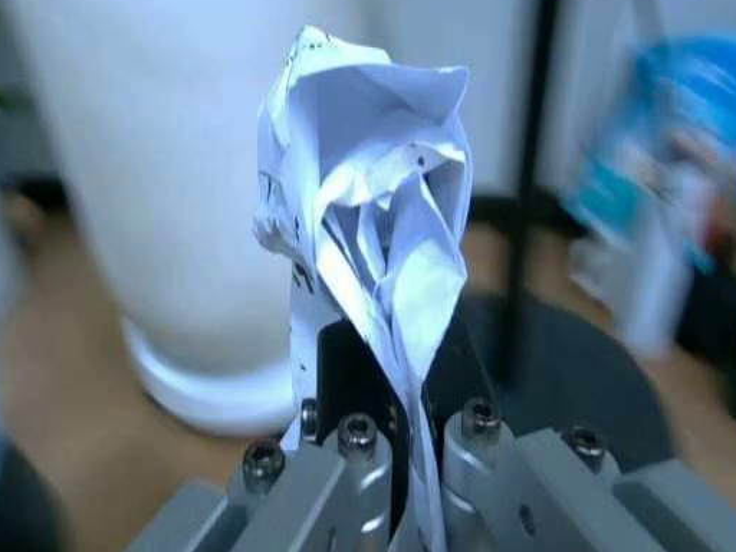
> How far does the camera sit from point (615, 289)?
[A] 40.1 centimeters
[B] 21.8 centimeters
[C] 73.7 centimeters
C
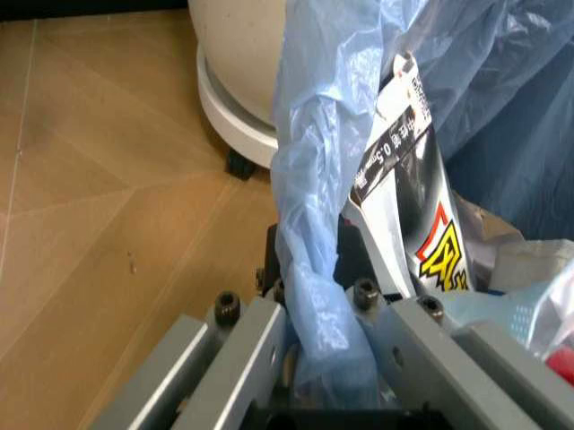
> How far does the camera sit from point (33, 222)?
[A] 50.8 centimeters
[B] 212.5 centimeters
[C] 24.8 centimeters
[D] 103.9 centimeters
A
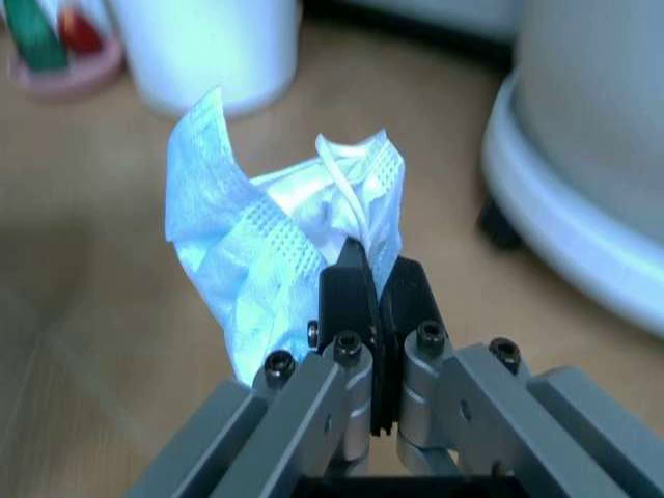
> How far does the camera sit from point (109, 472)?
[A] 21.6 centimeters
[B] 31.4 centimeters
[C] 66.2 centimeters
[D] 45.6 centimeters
B
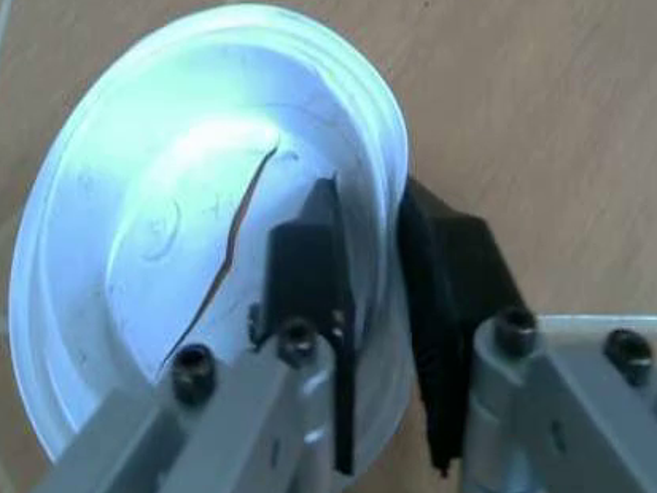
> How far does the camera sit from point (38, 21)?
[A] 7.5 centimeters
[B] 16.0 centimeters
B
